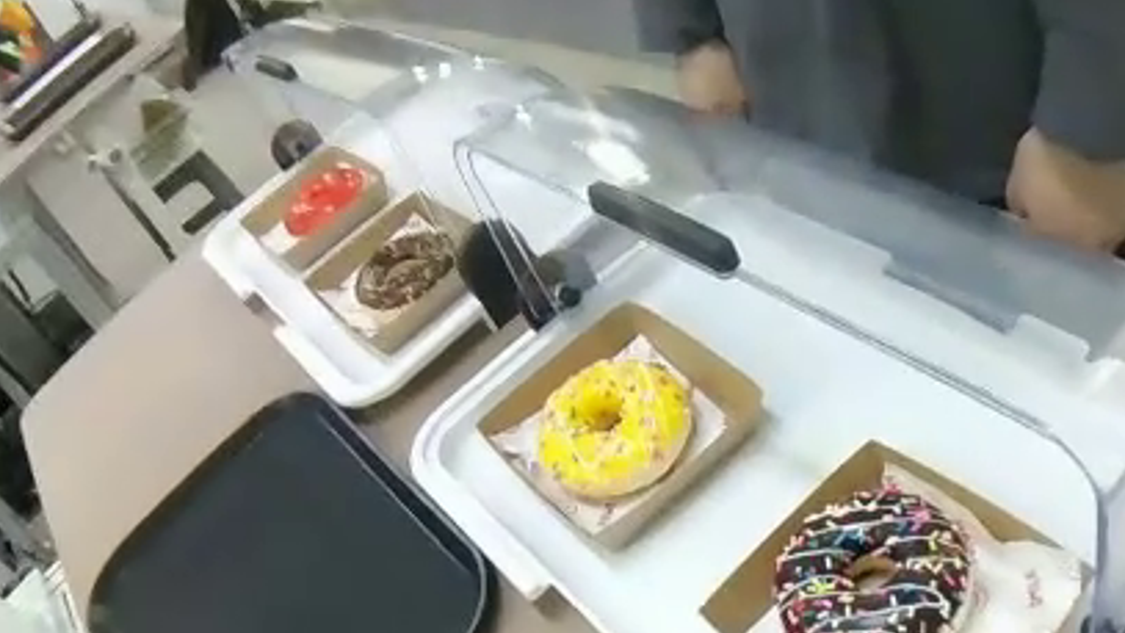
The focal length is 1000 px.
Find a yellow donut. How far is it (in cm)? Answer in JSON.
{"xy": [615, 427], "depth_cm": 60.0}
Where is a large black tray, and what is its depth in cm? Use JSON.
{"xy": [297, 601], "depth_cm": 61.8}
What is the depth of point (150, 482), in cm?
77.3
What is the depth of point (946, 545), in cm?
45.3
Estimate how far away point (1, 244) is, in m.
1.701
